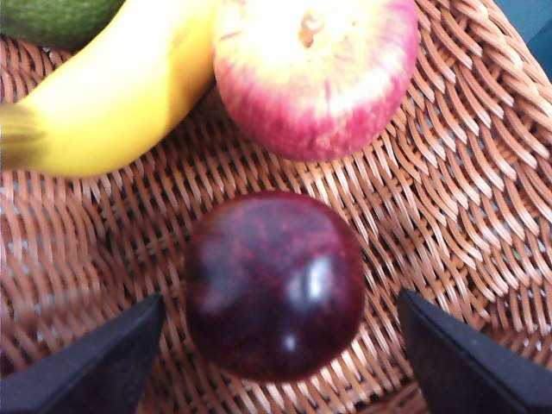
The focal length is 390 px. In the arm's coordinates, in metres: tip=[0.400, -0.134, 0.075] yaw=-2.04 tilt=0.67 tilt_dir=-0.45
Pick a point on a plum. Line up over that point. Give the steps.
Plum: pixel (273, 285)
Going straight down, the gripper lands at: (285, 301)
Gap right in the image ≈ -0.002 m
Gap up in the image ≈ 0.002 m
Image right, in the arm's axes = (cos(yaw), sin(yaw)) = (cos(-2.04), sin(-2.04)) = (-0.452, -0.892)
Image up, in the arm's axes = (-sin(yaw), cos(yaw)) = (0.892, -0.452)
Move = gap right · image right + gap up · image up = -0.002 · (-0.452, -0.892) + 0.002 · (0.892, -0.452) = (0.003, 0.001) m
Goal = tip + move = (0.400, -0.134) + (0.003, 0.001) = (0.403, -0.133) m
Distance to move = √(0.003² + 0.001²) = 0.003 m
Lined up before moving (within 0.02 m)? 0.003 < 0.02, so yes
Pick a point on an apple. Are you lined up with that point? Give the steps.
Apple: pixel (314, 74)
Going straight down, the gripper lands at: (285, 301)
Gap right in the image ≈ 0.010 m
Gap up in the image ≈ 0.062 m
Image right, in the arm's axes = (cos(yaw), sin(yaw)) = (cos(-2.04), sin(-2.04)) = (-0.452, -0.892)
Image up, in the arm's axes = (-sin(yaw), cos(yaw)) = (0.892, -0.452)
Move = gap right · image right + gap up · image up = 0.010 · (-0.452, -0.892) + 0.062 · (0.892, -0.452) = (0.051, -0.037) m
Goal = tip + move = (0.400, -0.134) + (0.051, -0.037) = (0.451, -0.171) m
Distance to move = √(0.051² + (-0.037)²) = 0.063 m
Lined up (within 0.02 m)? 0.063 ≥ 0.02, so no
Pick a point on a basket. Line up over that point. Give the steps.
Basket: pixel (448, 208)
Going straight down, the gripper lands at: (285, 301)
Gap right in the image ≈ 0.068 m
Gap up in the image ≈ 0.039 m
Image right, in the arm's axes = (cos(yaw), sin(yaw)) = (cos(-2.04), sin(-2.04)) = (-0.452, -0.892)
Image up, in the arm's axes = (-sin(yaw), cos(yaw)) = (0.892, -0.452)
Move = gap right · image right + gap up · image up = 0.068 · (-0.452, -0.892) + 0.039 · (0.892, -0.452) = (0.004, -0.078) m
Goal = tip + move = (0.400, -0.134) + (0.004, -0.078) = (0.404, -0.212) m
Distance to move = √(0.004² + (-0.078)²) = 0.078 m
Lined up before moving (within 0.02 m)? 0.078 ≥ 0.02, so no
